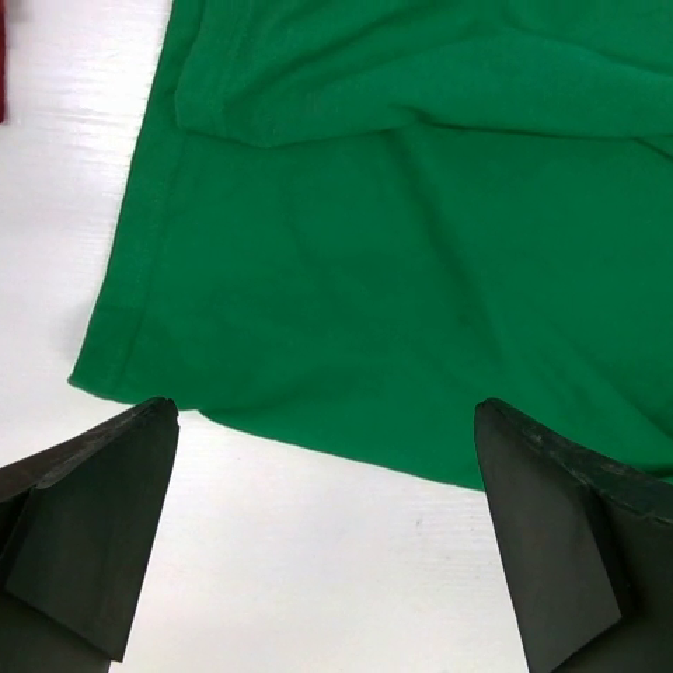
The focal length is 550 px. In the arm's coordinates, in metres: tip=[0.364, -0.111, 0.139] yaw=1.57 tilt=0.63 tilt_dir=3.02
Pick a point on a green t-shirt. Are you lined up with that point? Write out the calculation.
Green t-shirt: pixel (404, 211)
Spot straight below the gripper: (314, 312)
Error right in the picture ≈ 0.043 m
Error up in the picture ≈ 0.046 m
Picture right, in the arm's axes = (cos(yaw), sin(yaw)) = (cos(1.57), sin(1.57)) = (0.001, 1.000)
Picture up, in the arm's axes = (-sin(yaw), cos(yaw)) = (-1.000, 0.001)
Move = error right · picture right + error up · picture up = 0.043 · (0.001, 1.000) + 0.046 · (-1.000, 0.001) = (-0.046, 0.043) m
Target = tip + move = (0.364, -0.111) + (-0.046, 0.043) = (0.318, -0.068) m
Distance to move = √((-0.046)² + 0.043²) = 0.063 m
Lined up (within 0.02 m)? 0.063 ≥ 0.02, so no
